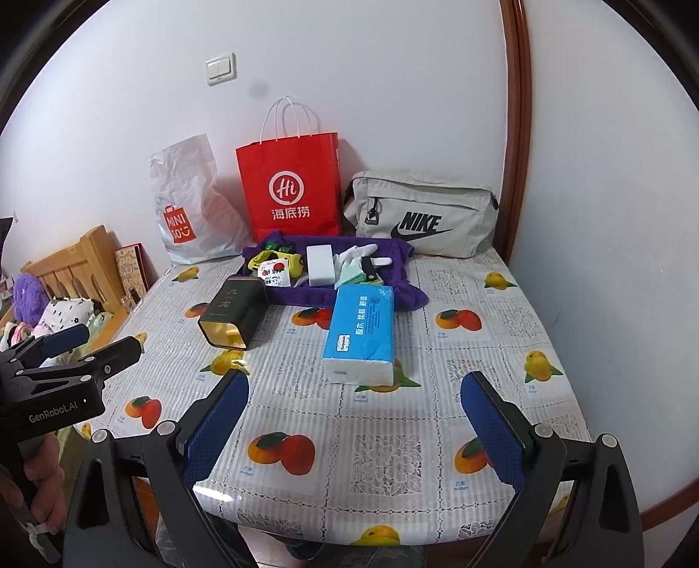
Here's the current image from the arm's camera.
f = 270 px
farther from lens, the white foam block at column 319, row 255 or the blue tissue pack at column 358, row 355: white foam block
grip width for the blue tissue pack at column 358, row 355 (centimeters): 8.6
